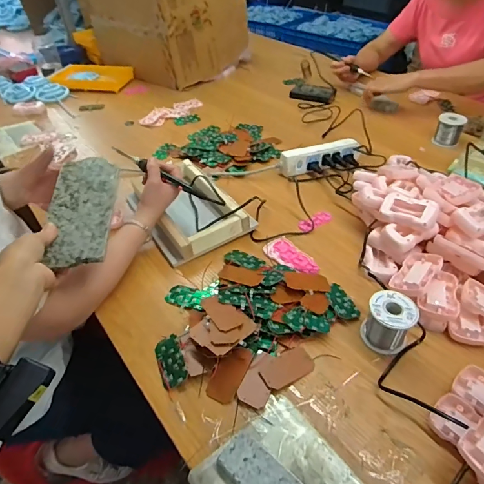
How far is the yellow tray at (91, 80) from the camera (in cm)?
126.2
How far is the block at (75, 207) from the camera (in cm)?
52.3
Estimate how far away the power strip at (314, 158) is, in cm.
86.6
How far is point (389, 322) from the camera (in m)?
0.49
